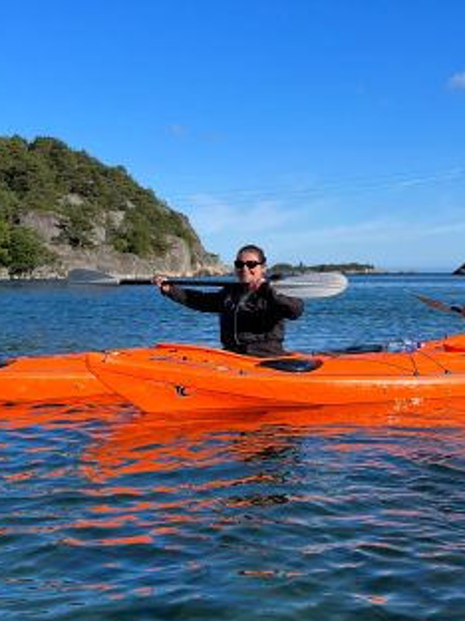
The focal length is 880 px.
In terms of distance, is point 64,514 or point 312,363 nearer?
point 64,514

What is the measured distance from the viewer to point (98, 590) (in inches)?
198

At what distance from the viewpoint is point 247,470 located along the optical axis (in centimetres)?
788

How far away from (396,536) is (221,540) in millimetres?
1152

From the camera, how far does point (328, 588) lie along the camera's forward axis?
493 cm

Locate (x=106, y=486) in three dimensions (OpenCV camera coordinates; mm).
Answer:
(-1014, 1433, 7446)

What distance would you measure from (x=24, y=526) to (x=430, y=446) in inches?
163

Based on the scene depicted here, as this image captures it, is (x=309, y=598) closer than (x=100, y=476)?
Yes

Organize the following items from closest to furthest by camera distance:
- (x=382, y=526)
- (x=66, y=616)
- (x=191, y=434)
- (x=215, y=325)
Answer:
(x=66, y=616) → (x=382, y=526) → (x=191, y=434) → (x=215, y=325)

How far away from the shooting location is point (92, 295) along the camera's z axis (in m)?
71.4

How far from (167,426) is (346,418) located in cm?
206

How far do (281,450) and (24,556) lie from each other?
3.47m

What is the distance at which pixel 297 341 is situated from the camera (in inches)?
1001

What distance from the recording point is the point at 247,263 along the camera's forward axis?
10125 millimetres

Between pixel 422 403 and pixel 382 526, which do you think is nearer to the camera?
pixel 382 526

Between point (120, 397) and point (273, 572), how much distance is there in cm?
600

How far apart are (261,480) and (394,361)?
13.8 feet

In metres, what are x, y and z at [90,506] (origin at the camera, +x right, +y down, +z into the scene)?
(-1.05, 1.46, 6.86)

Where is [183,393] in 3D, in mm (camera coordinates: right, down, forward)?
(-546, 952, 10377)

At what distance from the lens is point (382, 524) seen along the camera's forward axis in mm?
6139

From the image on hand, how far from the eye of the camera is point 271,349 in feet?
36.2

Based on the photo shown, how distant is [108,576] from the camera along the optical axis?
17.3 ft

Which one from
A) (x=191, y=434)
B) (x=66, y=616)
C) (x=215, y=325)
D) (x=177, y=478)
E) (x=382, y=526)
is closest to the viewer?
(x=66, y=616)
